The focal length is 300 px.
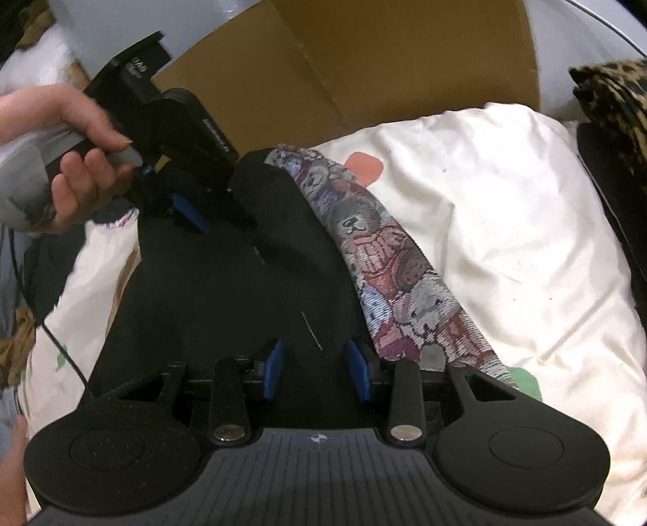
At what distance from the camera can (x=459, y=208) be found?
17.5 cm

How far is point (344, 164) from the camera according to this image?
0.285 metres

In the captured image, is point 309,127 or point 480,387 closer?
point 480,387

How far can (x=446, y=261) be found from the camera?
159 mm

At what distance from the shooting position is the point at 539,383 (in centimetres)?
10.2

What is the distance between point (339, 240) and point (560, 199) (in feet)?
0.500

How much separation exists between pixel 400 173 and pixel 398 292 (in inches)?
4.80

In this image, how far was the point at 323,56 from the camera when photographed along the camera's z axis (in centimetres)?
26.4

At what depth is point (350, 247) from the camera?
0.588 feet

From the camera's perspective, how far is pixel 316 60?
0.271 m

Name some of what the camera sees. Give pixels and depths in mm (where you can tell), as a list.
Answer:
- black shorts (227, 300)
- white bed cover (506, 227): 156 mm
- teddy-bear print cloth (388, 259): 166 mm

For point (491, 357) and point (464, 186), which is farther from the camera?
point (464, 186)

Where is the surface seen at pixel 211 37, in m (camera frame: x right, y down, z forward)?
(-0.150, -0.323, 0.290)

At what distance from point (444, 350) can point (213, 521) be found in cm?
11.8

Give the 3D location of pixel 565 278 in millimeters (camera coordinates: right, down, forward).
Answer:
(129, 2, 120)

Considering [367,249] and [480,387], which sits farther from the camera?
[367,249]

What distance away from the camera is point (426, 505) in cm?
3.6

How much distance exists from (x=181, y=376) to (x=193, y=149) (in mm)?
130
